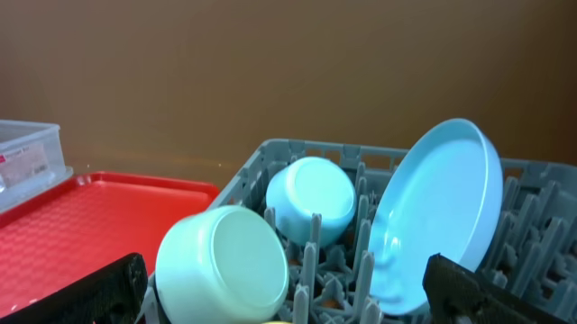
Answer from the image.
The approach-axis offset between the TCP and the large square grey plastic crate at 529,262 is 19 centimetres.
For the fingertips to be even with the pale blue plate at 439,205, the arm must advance 19 centimetres.
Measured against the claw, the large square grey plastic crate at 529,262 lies right.
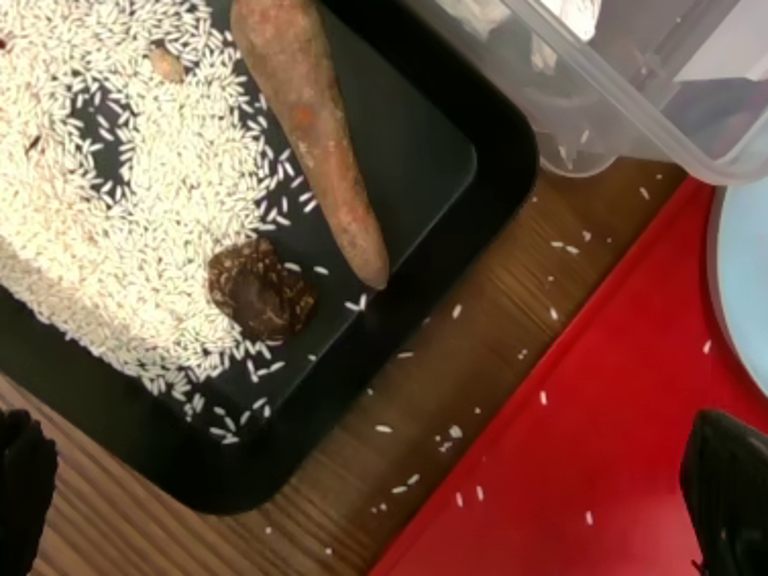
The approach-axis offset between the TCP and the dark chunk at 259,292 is 14 centimetres.
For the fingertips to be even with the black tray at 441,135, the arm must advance 19 centimetres.
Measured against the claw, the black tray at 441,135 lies right.
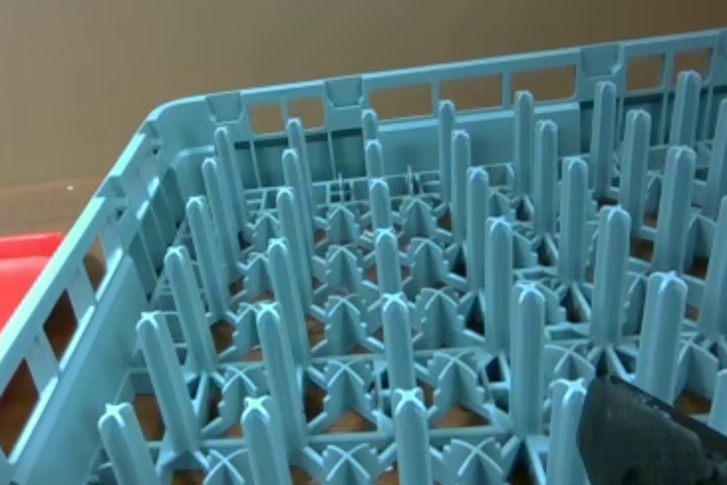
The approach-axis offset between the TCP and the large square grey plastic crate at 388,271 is 25 centimetres.
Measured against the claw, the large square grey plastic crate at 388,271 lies right.
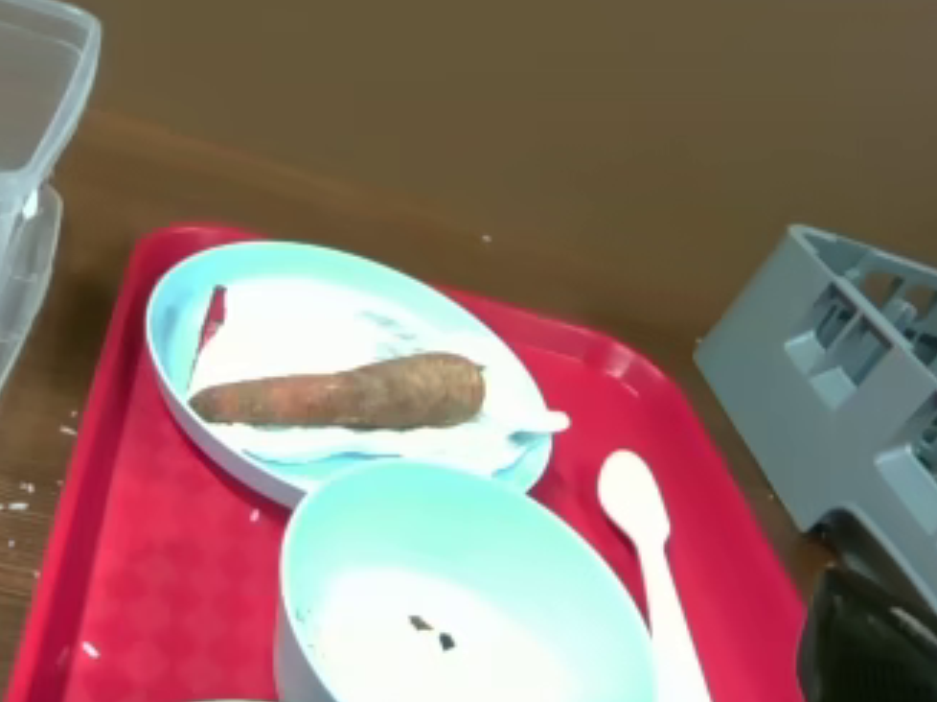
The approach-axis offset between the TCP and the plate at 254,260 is 35 centimetres.
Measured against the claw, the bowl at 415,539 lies right.
